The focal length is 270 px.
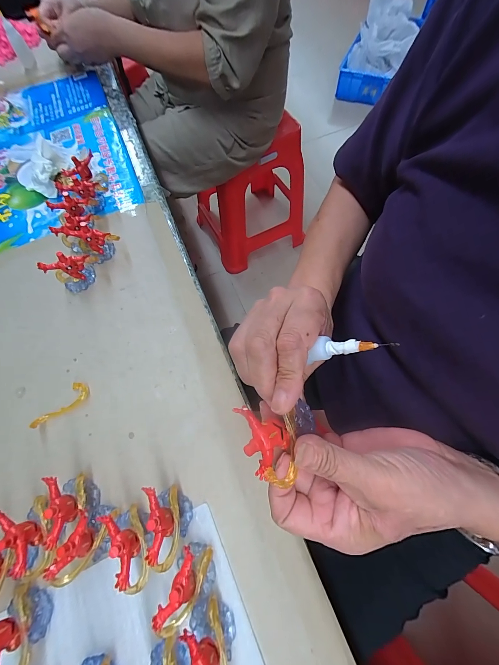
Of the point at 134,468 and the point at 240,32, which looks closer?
the point at 134,468

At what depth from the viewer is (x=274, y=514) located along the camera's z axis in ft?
0.60

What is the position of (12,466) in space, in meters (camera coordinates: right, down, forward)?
(-0.233, 0.131, 0.262)

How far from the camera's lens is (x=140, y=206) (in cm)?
38.5

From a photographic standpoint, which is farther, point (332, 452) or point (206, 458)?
point (206, 458)

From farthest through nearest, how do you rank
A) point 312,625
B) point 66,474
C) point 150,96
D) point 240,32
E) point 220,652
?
point 150,96 > point 240,32 > point 66,474 > point 312,625 > point 220,652

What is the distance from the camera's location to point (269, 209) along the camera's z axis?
1.39m

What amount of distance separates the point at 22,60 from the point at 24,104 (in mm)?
142

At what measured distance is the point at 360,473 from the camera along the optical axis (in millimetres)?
164

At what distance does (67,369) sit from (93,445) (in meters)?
0.09

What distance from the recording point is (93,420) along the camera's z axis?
275mm

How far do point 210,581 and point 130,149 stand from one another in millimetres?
572

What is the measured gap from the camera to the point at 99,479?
25.5cm

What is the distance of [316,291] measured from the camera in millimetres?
198

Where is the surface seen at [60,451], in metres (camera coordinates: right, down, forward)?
(-0.188, 0.117, 0.265)

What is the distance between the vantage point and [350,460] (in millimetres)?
172

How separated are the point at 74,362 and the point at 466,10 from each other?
416mm

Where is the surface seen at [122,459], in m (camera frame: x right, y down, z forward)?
(-0.123, 0.122, 0.262)

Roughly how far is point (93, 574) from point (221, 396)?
0.18m

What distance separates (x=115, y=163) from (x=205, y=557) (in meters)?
0.52

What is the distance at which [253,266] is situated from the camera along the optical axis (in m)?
1.20

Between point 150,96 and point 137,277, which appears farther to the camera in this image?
point 150,96

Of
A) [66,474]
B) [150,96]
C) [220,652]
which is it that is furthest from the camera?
[150,96]
